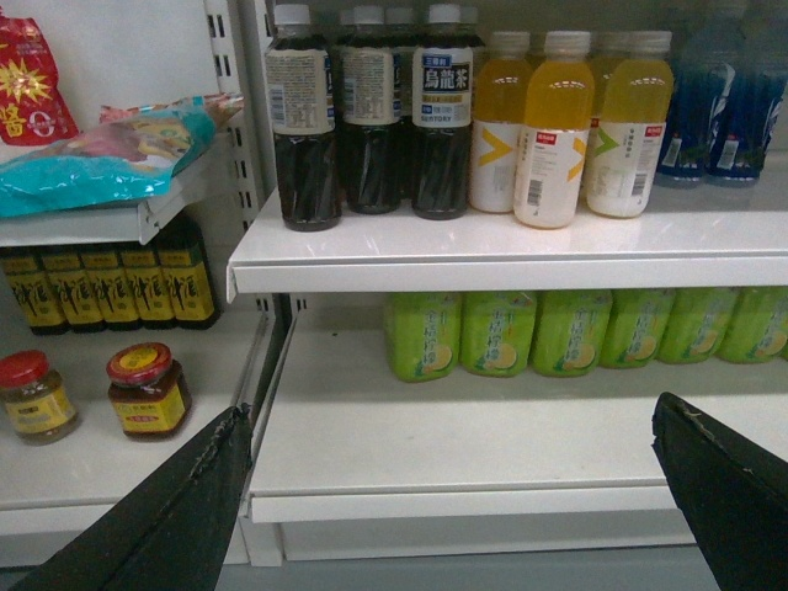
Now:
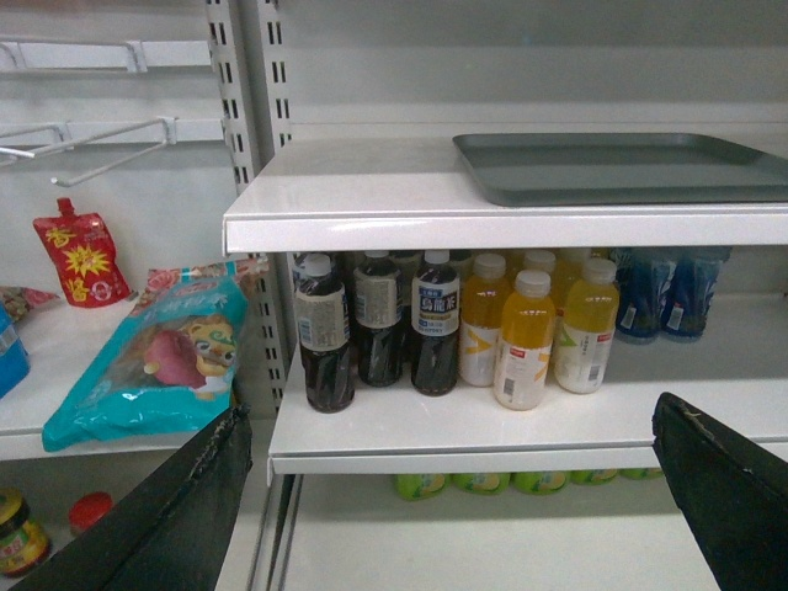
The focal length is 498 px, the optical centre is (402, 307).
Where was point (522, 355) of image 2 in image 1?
[553, 140]
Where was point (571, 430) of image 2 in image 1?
[613, 244]
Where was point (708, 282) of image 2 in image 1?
[772, 101]
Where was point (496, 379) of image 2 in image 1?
[517, 194]
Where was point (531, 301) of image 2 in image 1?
[565, 64]
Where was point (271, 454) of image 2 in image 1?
[232, 263]
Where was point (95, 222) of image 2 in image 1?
[30, 30]
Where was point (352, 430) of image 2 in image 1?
[337, 245]
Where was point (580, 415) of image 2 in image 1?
[622, 234]
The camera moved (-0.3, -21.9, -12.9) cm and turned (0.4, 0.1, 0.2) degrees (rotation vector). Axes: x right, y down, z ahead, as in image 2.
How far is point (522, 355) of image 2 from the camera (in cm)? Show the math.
Same point in image 1: (553, 140)
Lens distortion: small
Without the rotation = (553, 140) rotated by (-0.4, -0.1, -0.2) degrees = (551, 143)
Disparity in y = 143 - 355 = -212 px
Pixels from centre = 143 - 307 = -164 px
Depth = (focal length × move down - pixels from centre × move ahead) / disparity = (498 × (-21.9) - (-164) × (-12.9)) / (-212) = (-10906.2 - 2115.6) / (-212) = -13021.8 / (-212) = 61.4 cm
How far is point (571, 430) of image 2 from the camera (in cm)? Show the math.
Same point in image 1: (613, 244)
Lens distortion: small
Without the rotation = (613, 244) rotated by (-0.4, -0.1, -0.2) degrees = (612, 247)
Disparity in y = 247 - 430 = -183 px
Pixels from centre = 247 - 307 = -60 px
Depth = (focal length × move down - pixels from centre × move ahead) / disparity = (498 × (-21.9) - (-60) × (-12.9)) / (-183) = (-10906.2 - 774) / (-183) = -11680.2 / (-183) = 63.8 cm
